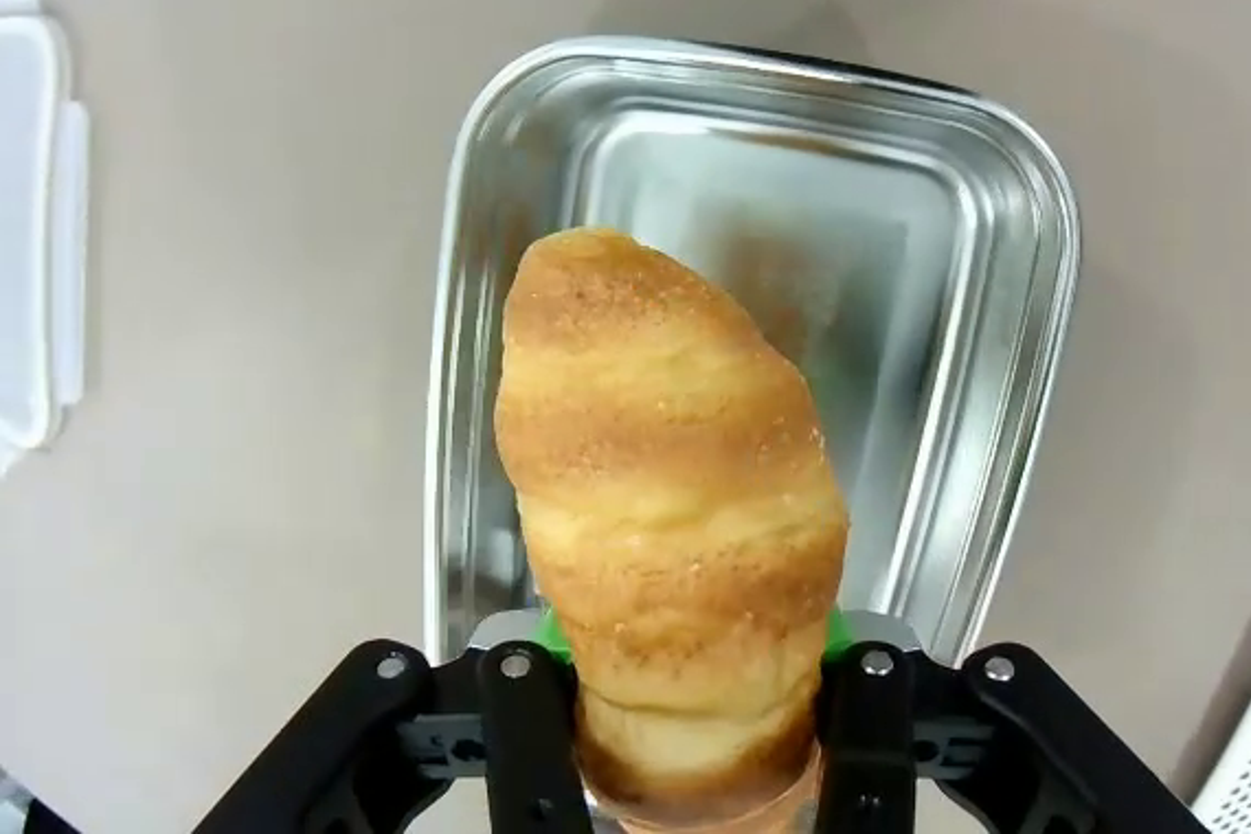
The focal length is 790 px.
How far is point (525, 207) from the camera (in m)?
0.184
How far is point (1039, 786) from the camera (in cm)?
7.9
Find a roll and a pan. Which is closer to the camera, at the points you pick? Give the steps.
Roll: pixel (670, 505), depth ≈ 9.3 cm
Pan: pixel (966, 354), depth ≈ 19.3 cm
Comparison: 9.3 < 19.3
Closer: roll
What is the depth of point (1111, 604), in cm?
21.1
